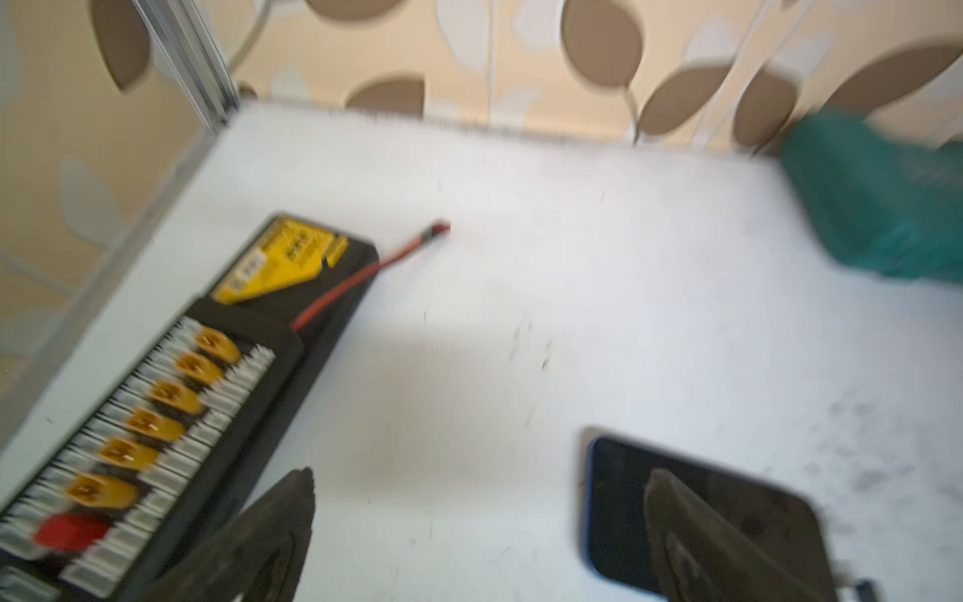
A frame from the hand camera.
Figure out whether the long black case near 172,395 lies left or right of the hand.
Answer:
left
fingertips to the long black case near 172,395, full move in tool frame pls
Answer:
Left 15.3 centimetres / down 2.7 centimetres / forward 6.6 centimetres
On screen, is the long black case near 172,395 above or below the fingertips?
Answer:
Above
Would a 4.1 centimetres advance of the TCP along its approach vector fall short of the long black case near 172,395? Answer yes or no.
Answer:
Yes
